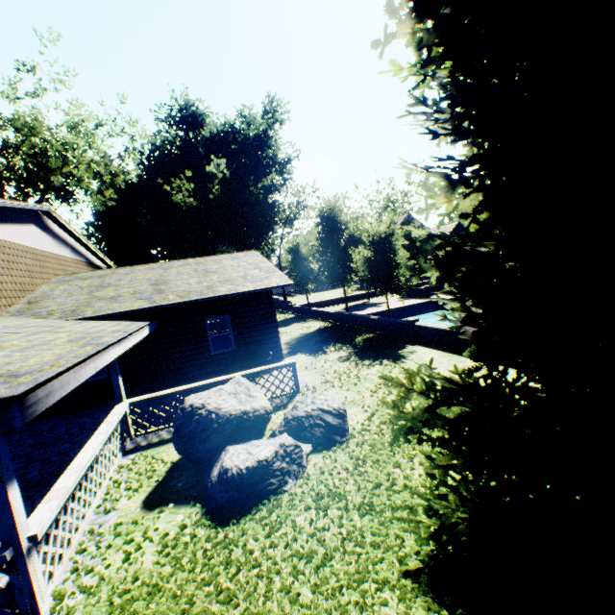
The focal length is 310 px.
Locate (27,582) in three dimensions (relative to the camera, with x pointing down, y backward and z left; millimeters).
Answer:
(3314, -3701, 3372)

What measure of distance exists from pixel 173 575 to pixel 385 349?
10703mm

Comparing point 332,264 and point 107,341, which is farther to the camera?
point 332,264

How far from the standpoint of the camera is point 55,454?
836 centimetres

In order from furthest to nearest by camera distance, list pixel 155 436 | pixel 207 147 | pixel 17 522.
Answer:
1. pixel 207 147
2. pixel 155 436
3. pixel 17 522

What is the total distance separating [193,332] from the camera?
1312 cm

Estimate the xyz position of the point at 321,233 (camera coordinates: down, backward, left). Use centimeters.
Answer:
(-548, -2261, -102)

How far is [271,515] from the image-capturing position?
4.92 metres

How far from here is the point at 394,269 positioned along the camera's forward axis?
16484 mm

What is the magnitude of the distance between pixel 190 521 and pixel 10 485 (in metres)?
2.51

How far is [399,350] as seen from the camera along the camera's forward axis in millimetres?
12984

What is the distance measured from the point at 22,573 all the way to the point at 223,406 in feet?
11.6

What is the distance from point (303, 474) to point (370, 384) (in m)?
4.44

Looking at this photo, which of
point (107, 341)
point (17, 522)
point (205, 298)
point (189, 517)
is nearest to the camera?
point (17, 522)

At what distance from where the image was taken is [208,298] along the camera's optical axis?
38.7 ft

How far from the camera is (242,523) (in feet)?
15.9

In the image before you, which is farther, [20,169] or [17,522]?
[20,169]

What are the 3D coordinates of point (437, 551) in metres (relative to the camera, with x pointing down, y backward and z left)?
(3.04, -3.84, -1.62)

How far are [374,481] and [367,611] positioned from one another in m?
2.04

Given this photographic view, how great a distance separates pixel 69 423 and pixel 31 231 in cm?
976

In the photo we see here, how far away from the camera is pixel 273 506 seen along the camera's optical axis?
508cm

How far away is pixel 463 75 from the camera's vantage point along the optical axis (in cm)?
417

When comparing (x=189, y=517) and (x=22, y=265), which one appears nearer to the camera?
(x=189, y=517)
